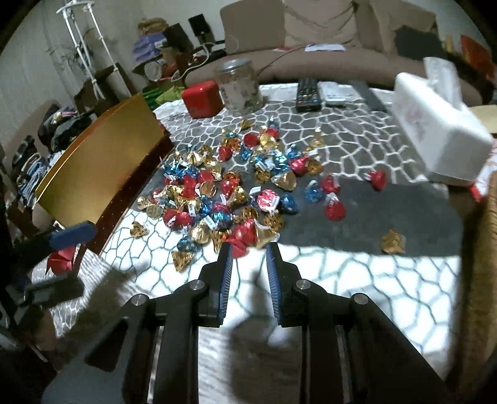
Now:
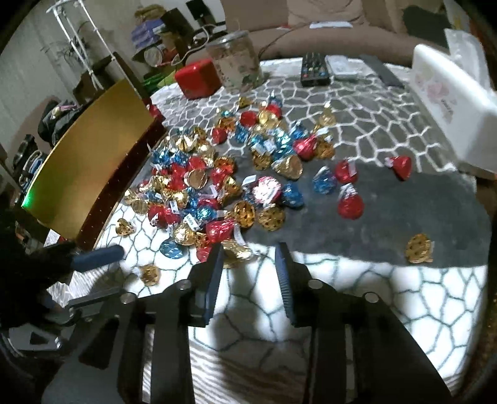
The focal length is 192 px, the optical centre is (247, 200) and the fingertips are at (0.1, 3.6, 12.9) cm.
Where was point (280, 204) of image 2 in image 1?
[280, 210]
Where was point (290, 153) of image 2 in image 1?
[286, 170]
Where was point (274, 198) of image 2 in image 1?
[275, 205]
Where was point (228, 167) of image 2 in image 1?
[235, 180]
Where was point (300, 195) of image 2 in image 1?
[295, 203]
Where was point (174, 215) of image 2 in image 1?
[190, 217]
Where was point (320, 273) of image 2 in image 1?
[311, 262]
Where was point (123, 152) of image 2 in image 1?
[135, 162]
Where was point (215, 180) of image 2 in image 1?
[224, 190]
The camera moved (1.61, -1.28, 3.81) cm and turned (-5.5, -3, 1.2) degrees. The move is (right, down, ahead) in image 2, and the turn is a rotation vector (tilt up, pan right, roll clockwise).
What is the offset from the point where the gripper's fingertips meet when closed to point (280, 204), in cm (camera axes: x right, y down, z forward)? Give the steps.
Match in image 1: (280, 210)
Lens distortion: small
Corrected for the turn = (280, 210) rotated by (5.5, 3, -1.2) degrees = (290, 191)
Disparity in y = 191 − 204 = -13 px
Pixels from centre = 191 − 200 = -9 px
Depth = (focal length × move down − pixels from centre × move ahead) ÷ disparity = (192 × (-1.28) − (-9) × 3.81) ÷ (-13) = (-245.76 − (-34.29)) ÷ (-13) = -211.47 ÷ (-13) = 16.3 cm
Right of the camera = (x − centre x) × depth ÷ focal length = (280 − 247) × 16.3 ÷ 192 = 2.8 cm
Down from the camera = (y − centre y) × depth ÷ focal length = (204 − 200) × 16.3 ÷ 192 = 0.3 cm
Offset = (right, down, depth) − fingertips = (2.8, 0.3, 16.3) − (0.1, 3.6, 12.9) = (2.7, -3.3, 3.4) cm
Would the fingertips close on that exact spot? no
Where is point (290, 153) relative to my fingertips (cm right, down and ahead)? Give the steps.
Match in image 1: (286, 170)
Lens distortion: small
Corrected for the turn = (286, 170) rotated by (5.5, 3, -1.2) degrees = (297, 149)
Disparity in x = 297 − 290 = 7 px, too small to triangulate
Estimated depth ≈ 17.2 cm
Right of the camera ≈ 4.0 cm
Down from the camera ≈ -4.4 cm
Offset = (right, down, depth) − fingertips = (4.0, -4.4, 17.2) − (0.1, 3.6, 12.9) = (3.9, -8.0, 4.3) cm
Would the fingertips close on that exact spot? no
